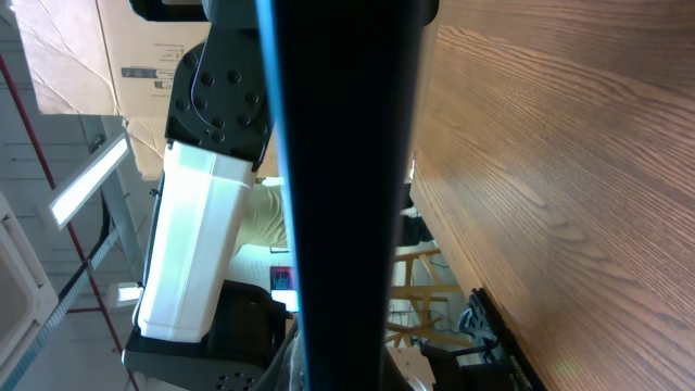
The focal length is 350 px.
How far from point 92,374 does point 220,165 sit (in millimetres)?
4799

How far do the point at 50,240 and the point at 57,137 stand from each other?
1.027m

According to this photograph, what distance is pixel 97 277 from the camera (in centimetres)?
379.8

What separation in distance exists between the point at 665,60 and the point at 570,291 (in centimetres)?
24.5

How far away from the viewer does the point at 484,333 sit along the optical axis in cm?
53.1

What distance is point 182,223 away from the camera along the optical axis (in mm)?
234

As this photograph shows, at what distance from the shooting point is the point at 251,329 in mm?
335

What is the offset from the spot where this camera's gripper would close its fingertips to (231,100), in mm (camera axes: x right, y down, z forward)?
(-61, -86, 96)

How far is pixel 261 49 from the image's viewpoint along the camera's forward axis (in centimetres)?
17.9

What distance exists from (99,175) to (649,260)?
358.6 cm

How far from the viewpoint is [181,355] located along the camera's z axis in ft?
0.933

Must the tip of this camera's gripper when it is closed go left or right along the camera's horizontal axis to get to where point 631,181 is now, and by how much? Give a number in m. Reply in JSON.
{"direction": "right", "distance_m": 0.266}

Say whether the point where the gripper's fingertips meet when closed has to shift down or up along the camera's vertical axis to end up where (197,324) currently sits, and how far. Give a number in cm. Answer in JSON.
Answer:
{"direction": "down", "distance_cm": 7.0}

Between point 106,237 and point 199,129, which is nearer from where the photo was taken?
point 199,129

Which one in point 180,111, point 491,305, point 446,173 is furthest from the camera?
point 446,173

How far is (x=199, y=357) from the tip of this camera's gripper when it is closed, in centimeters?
25.0

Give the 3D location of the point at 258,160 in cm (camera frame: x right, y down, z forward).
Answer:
(-5.2, -2.1, 21.6)

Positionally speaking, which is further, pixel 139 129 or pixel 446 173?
pixel 139 129

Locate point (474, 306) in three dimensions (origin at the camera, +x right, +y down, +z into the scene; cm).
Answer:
(21.1, 18.4, 57.1)

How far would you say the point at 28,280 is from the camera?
2.446 meters

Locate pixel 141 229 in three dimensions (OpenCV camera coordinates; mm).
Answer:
(-2381, 419, 4117)

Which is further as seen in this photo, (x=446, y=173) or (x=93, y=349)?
(x=93, y=349)

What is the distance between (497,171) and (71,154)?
4.346 m

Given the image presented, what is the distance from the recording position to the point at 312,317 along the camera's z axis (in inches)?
2.43

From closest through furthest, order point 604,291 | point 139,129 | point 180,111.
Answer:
point 180,111 < point 604,291 < point 139,129

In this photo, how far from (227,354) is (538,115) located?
0.445 meters

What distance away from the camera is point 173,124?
200 millimetres
